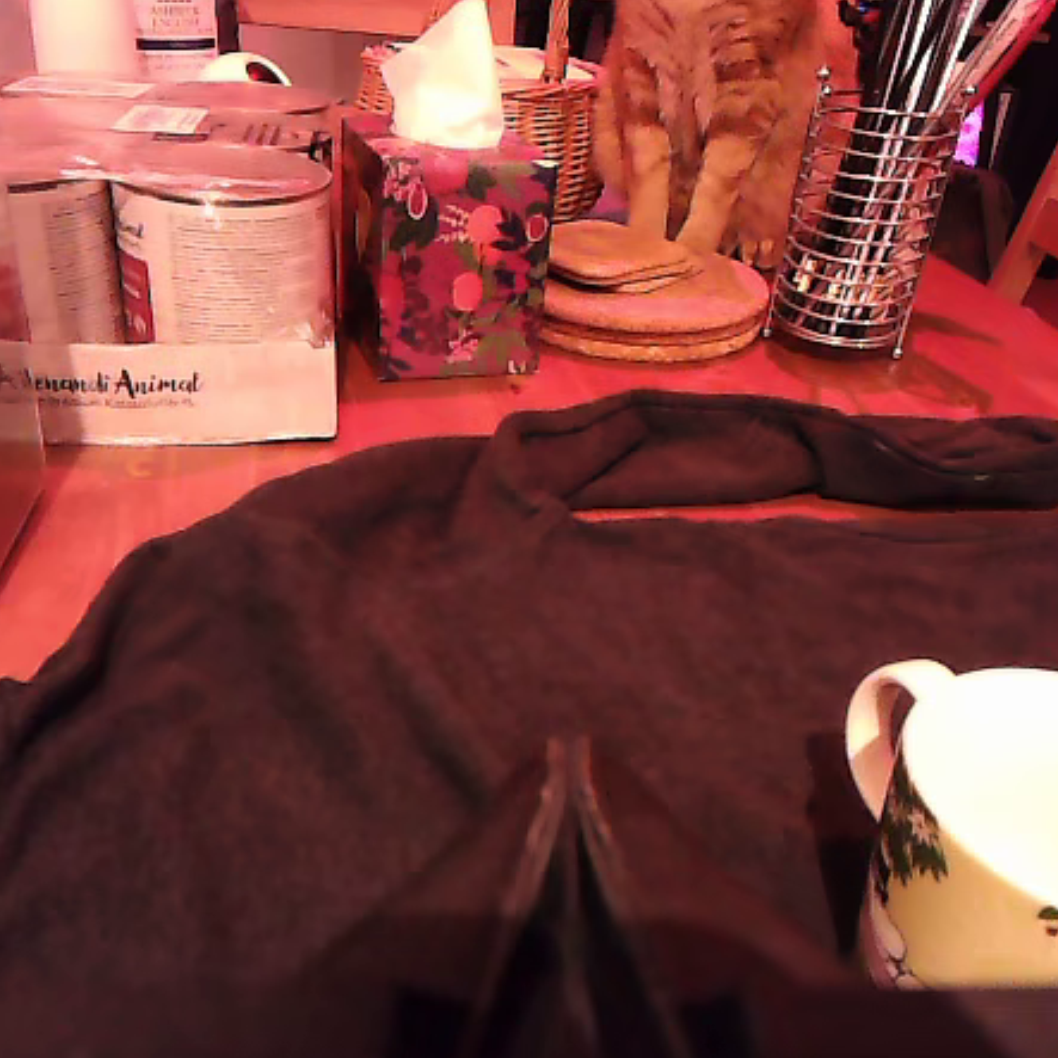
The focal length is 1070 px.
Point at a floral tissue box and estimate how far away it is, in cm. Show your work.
Location: (445, 228)
Edges: (447, 149), (447, 373)
Apparent span = 373 - 149 = 224 px
Physical span ≈ 12.1 cm
Distance = focal length * physical span / apparent span = 1070 * 12.1 / 224 = 57.8 cm
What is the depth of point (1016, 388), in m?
0.67
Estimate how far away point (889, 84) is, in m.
0.62
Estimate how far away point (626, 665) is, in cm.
39.2
